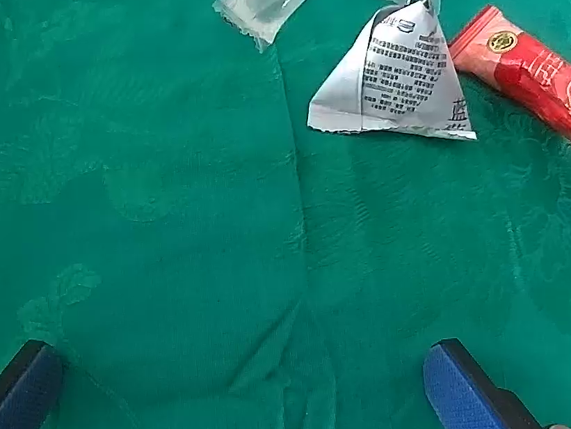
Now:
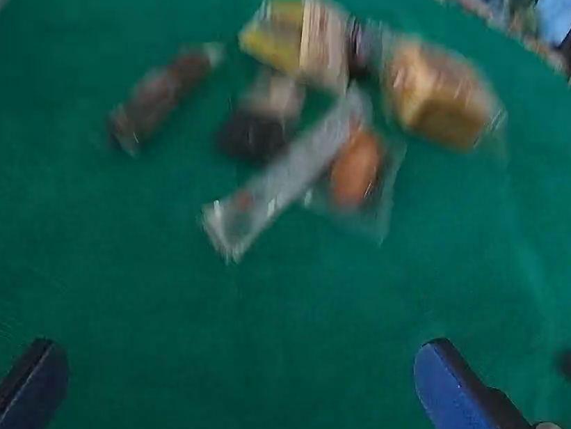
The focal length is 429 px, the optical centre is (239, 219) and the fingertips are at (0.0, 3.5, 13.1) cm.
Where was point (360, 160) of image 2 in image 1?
out of view
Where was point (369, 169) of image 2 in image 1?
out of view
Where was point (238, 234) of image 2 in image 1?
[267, 13]
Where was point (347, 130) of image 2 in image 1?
out of view
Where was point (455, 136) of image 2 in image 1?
out of view
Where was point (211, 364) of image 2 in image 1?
[251, 147]
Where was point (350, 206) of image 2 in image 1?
out of view
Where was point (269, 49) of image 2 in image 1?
out of view
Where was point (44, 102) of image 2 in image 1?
out of view
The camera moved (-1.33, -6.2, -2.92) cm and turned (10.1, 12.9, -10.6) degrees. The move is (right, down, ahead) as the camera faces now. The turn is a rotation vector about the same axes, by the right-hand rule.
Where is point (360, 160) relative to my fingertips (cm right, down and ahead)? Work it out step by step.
In image 1: out of view, so can't triangulate
Depth ≈ 24.6 cm
Right of the camera ≈ 7.2 cm
Down from the camera ≈ -3.5 cm
From the fingertips = (right, down, depth) - fingertips = (7.2, -3.5, 24.6) - (0.0, 3.5, 13.1) = (7.2, -7.0, 11.5) cm
Between the fingers? no
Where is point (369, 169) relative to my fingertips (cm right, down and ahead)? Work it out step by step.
In image 1: out of view, so can't triangulate
Depth ≈ 24.7 cm
Right of the camera ≈ 7.8 cm
Down from the camera ≈ -3.0 cm
From the fingertips = (right, down, depth) - fingertips = (7.8, -3.0, 24.7) - (0.0, 3.5, 13.1) = (7.8, -6.5, 11.6) cm
Between the fingers? no
